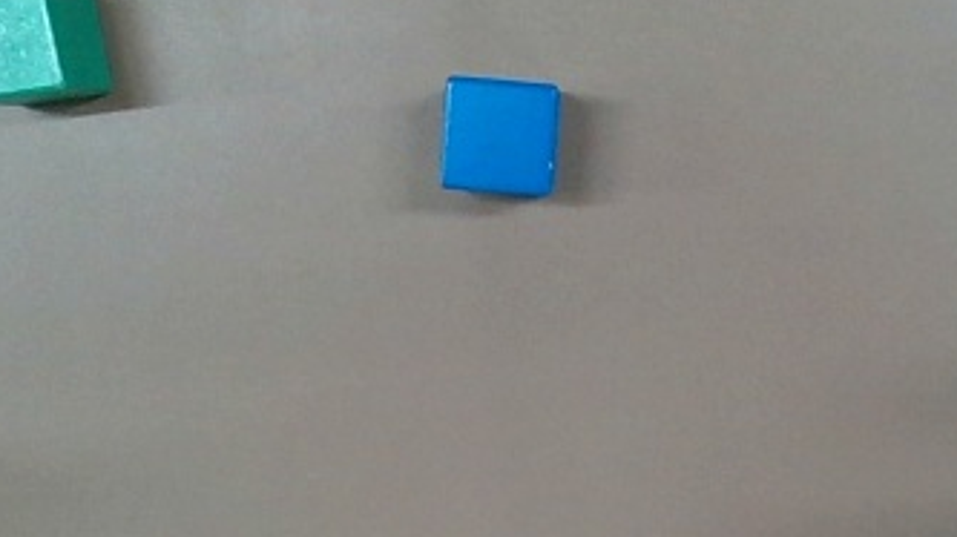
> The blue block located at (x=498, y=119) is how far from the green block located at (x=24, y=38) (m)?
0.215 metres
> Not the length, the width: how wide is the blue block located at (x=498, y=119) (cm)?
4.9 centimetres
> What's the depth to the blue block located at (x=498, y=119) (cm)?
48.8 centimetres
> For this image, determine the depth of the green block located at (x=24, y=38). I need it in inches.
19.3 inches
